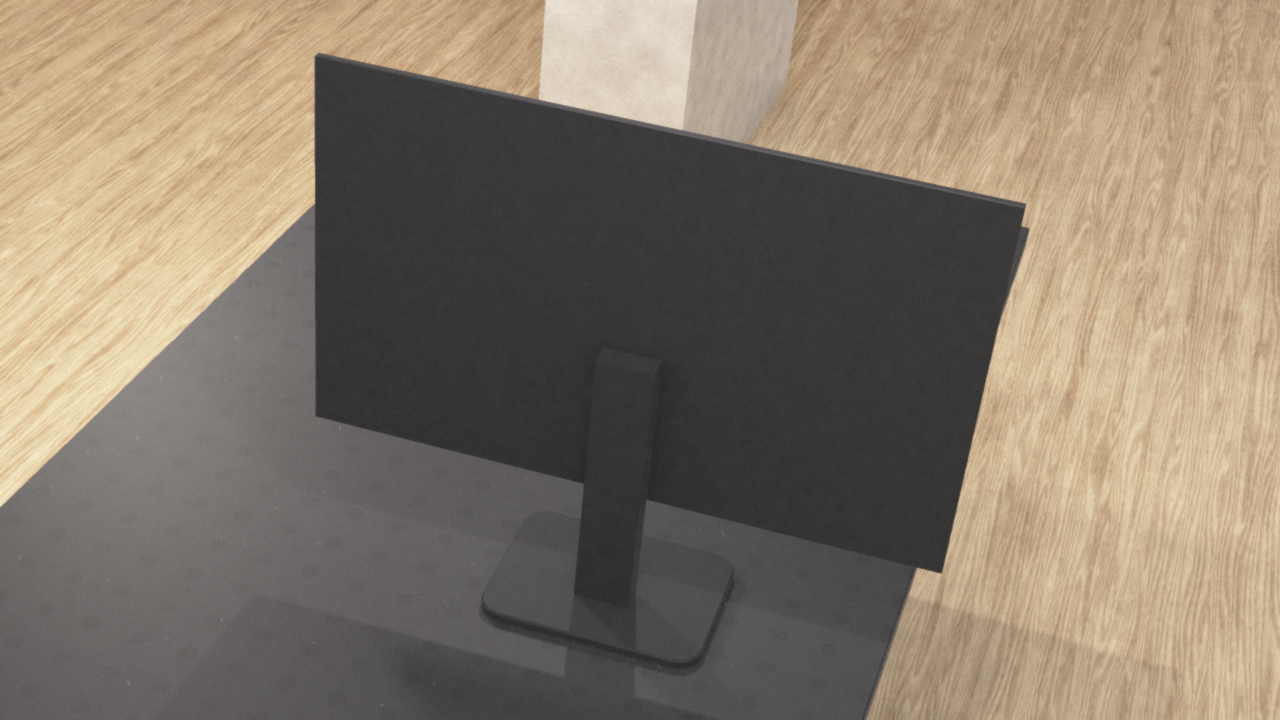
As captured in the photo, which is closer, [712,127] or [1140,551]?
[1140,551]

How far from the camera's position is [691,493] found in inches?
70.42

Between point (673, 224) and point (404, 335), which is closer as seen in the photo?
point (673, 224)

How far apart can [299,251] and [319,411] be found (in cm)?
53.7

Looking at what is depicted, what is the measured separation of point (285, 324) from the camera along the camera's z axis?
2.222 m

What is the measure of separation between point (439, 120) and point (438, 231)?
109mm

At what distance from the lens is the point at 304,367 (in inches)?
84.79

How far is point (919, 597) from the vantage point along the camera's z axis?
290.9cm

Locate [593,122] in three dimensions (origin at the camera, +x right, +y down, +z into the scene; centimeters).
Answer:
(-3.9, -19.9, 161.7)

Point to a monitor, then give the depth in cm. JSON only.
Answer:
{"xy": [649, 336], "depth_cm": 171.2}

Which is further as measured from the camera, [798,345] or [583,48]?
[583,48]

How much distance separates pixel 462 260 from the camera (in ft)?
5.666

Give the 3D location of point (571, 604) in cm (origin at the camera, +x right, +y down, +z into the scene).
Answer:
(-6.5, 23.4, 184.5)

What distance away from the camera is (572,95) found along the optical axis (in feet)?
11.598

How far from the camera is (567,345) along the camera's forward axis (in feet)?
5.716

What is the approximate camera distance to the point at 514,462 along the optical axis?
182.9 cm

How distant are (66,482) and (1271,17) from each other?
3.887 metres

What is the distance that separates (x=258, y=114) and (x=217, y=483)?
7.168ft
